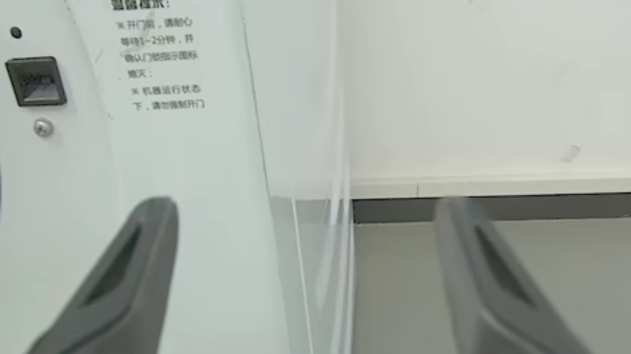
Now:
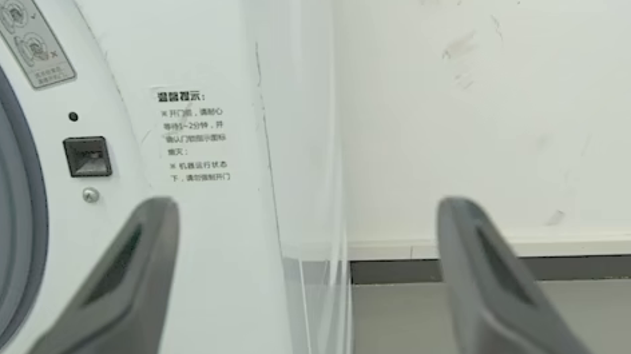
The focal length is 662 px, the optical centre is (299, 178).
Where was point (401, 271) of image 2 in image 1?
[407, 210]
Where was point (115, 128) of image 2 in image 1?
[65, 46]
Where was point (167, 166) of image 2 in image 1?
[128, 91]
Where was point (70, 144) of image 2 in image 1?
[14, 67]
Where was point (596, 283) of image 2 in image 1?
[611, 222]
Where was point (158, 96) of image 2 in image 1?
[112, 4]
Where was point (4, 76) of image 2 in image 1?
out of view
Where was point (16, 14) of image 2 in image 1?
out of view
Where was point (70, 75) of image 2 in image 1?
out of view
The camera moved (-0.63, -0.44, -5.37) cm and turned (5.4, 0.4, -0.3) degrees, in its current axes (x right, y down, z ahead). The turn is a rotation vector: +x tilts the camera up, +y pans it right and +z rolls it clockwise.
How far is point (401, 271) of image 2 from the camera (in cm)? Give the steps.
Match in image 1: (407, 210)
Lens distortion: small
With the camera's turn undone = (407, 210) rotated by (-5.4, -0.4, 0.3) degrees = (403, 274)
Shift in y = 274 - 271 = 3 px, too small to triangulate
Estimated depth ≈ 107.2 cm
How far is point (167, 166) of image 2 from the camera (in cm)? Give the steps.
Match in image 1: (128, 91)
Lens distortion: small
With the camera's turn undone = (128, 91) rotated by (-5.4, -0.4, 0.3) degrees = (125, 153)
Shift in x = 125 - 167 = -42 px
Pixels from centre = 125 - 299 = -174 px
Depth = (focal length * move right - pixels from centre * move ahead) / shift = (662 * (-0.63) - (-174) * (-5.37)) / (-42) = (-417.06 - 934.38) / (-42) = -1351.44 / (-42) = 32.2 cm
